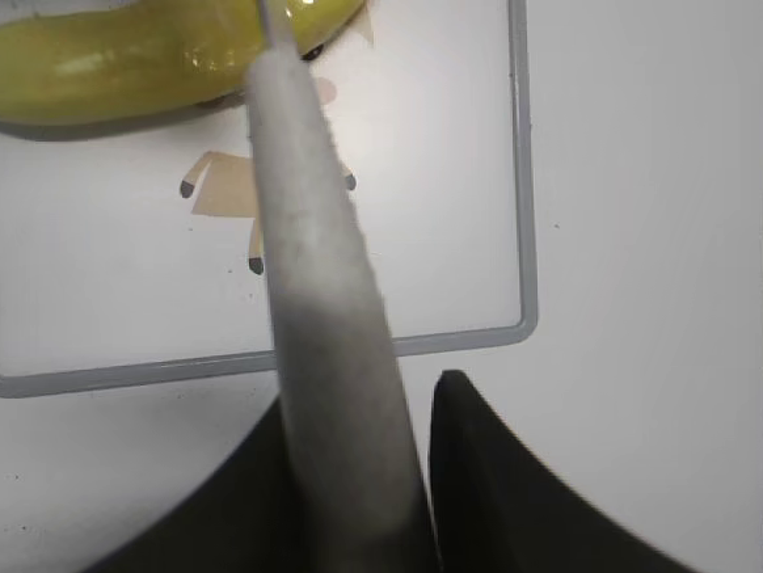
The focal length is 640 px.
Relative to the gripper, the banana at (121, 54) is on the left.
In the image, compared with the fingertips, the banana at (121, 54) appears higher.
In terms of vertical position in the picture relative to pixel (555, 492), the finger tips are further up.
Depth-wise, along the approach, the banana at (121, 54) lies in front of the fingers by 0.127 meters.
